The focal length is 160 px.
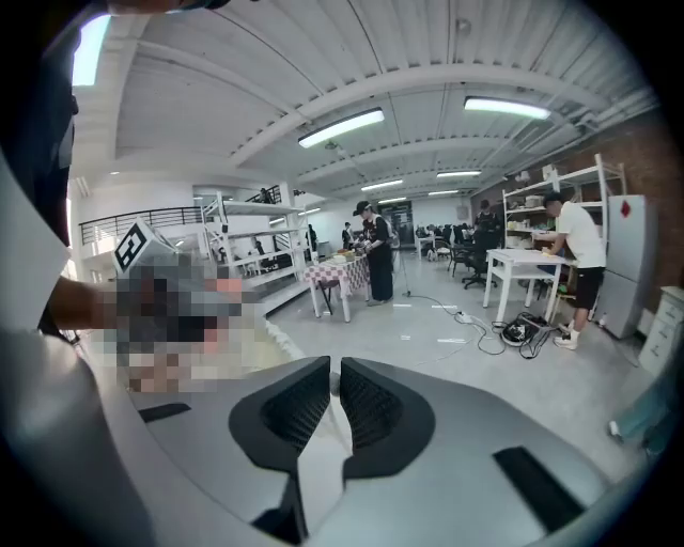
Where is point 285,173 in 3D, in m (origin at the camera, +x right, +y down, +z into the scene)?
(-1.229, -2.396, 3.187)

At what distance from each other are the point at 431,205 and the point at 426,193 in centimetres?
41.7

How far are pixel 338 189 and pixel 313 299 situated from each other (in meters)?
4.152

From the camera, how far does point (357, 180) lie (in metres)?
4.325

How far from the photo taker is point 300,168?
10.138ft

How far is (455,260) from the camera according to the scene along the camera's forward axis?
2909mm

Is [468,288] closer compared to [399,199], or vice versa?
[468,288]

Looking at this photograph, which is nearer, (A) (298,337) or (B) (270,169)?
(A) (298,337)

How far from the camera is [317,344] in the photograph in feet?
5.540

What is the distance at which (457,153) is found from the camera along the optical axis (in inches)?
103.38

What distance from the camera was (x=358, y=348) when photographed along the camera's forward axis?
60.17 inches

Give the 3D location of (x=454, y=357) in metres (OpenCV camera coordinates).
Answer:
(1.001, 0.690, 1.137)

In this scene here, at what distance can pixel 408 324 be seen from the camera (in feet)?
5.816

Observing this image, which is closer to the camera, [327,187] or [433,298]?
[433,298]

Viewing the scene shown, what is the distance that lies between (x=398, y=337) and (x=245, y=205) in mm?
2635

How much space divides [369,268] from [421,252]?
3455 mm

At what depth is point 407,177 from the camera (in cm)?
408.1

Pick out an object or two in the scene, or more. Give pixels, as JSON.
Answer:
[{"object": "thin pale drawstring", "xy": [342, 428]}]
